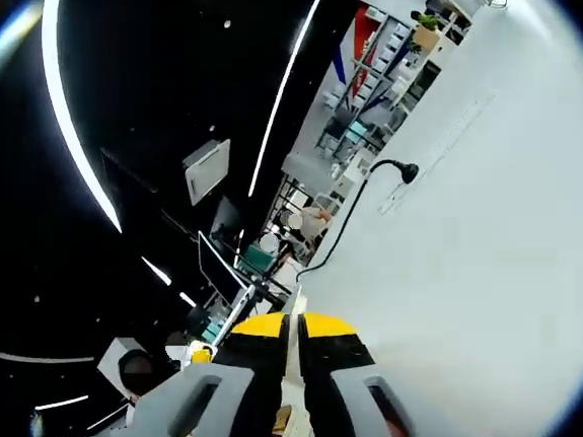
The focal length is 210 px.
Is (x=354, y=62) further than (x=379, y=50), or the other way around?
(x=354, y=62)

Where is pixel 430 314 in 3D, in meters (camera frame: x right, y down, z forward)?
(0.095, 0.067, 0.113)

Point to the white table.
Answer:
(500, 258)

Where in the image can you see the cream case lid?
(297, 313)

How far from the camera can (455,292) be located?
0.103 m

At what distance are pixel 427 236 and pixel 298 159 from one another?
5926 mm

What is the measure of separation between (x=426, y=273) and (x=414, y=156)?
302mm

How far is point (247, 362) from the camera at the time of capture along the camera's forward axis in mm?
62

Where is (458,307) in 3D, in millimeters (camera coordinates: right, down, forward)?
(102, 55, 92)

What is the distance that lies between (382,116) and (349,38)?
211.2 cm

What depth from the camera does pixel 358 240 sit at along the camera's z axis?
1.308 feet

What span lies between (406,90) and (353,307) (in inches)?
119.26

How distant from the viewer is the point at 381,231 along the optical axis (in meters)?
0.311

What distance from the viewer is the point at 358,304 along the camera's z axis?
0.228 meters

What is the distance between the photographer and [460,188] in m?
0.159

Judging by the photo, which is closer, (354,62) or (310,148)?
(354,62)

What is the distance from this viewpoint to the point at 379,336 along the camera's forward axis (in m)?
0.151

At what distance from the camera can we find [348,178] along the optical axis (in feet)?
11.115

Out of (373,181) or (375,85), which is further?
(375,85)
